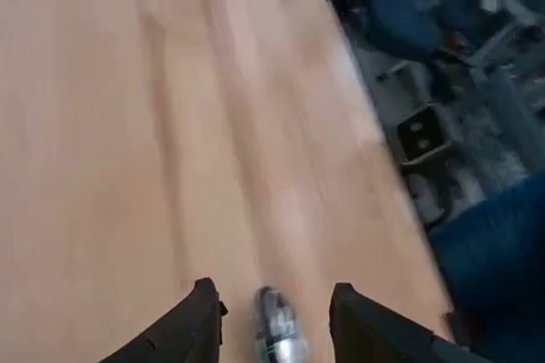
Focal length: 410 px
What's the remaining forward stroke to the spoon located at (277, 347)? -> 0.060 meters.
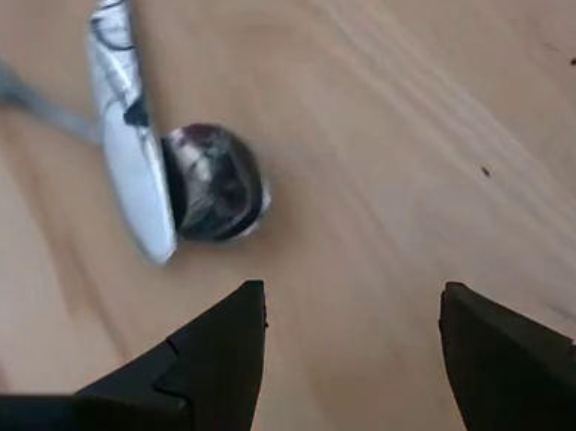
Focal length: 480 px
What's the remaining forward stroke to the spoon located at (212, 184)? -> 0.042 meters.
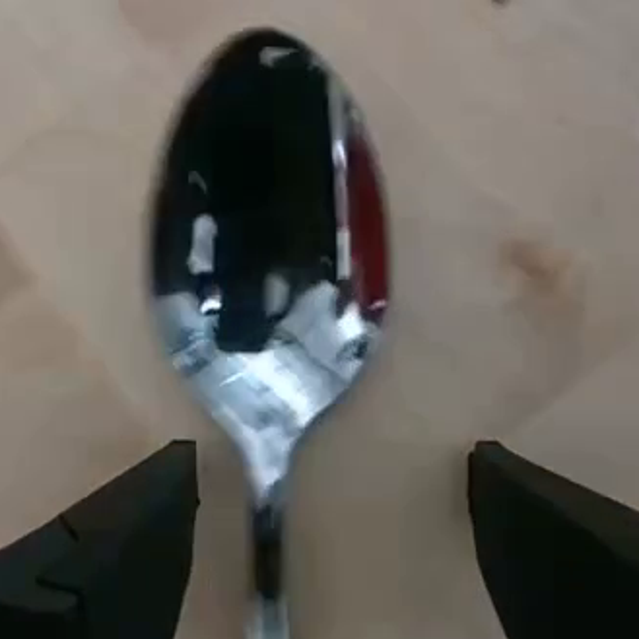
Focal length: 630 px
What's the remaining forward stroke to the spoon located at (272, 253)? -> 0.006 meters.
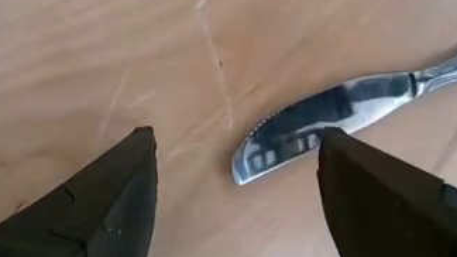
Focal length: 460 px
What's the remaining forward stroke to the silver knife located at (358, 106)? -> 0.060 meters.
